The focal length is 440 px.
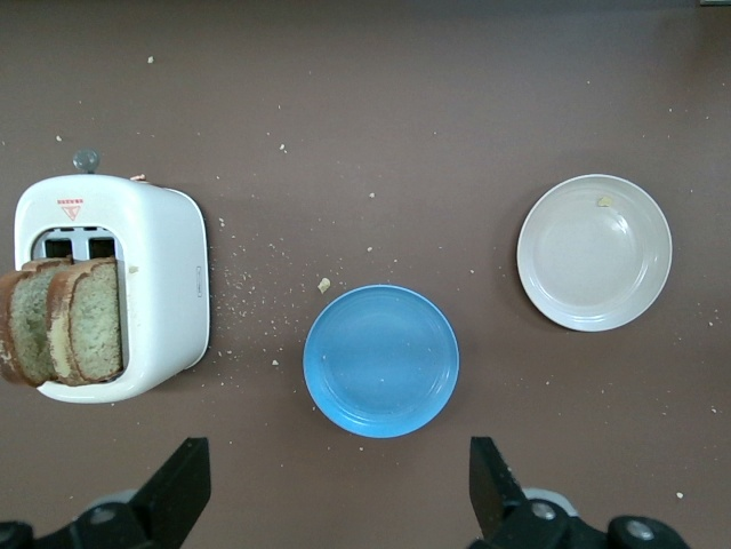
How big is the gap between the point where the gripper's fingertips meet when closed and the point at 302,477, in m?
0.487

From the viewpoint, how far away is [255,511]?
60.1 cm

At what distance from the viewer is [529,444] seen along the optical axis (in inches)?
23.42

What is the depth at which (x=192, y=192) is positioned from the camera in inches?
22.56

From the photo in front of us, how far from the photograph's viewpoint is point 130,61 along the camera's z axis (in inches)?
22.11

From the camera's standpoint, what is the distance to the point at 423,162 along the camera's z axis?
0.572 m

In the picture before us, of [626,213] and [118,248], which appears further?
[626,213]

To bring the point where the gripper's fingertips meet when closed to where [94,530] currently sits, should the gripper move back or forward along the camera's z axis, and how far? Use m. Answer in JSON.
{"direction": "back", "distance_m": 0.066}

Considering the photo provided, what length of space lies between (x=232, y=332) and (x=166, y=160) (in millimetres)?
239

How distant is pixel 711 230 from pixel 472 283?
32.2cm

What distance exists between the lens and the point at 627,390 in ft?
1.934

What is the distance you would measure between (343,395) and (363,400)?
0.028 metres

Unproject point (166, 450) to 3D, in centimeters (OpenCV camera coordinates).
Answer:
(-27.5, 23.1, 59.6)

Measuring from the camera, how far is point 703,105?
0.567 metres

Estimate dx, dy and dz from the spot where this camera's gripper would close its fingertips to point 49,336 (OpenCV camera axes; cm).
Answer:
(-24.3, -1.7, 18.3)

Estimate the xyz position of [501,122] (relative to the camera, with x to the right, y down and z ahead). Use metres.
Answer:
(0.171, -0.202, 0.569)

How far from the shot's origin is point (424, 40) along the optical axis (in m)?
0.562

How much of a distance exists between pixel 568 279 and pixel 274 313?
1.271 feet

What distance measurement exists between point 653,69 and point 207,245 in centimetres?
62.1

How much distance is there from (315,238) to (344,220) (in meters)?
0.044

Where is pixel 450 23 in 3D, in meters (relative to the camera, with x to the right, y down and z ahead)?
(0.104, -0.326, 0.560)

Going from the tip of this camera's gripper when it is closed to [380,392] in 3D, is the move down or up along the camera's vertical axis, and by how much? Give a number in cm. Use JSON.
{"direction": "down", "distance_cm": 8.7}

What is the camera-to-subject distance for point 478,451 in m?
0.140

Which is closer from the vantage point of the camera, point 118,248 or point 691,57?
point 118,248

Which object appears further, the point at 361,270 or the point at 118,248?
the point at 361,270
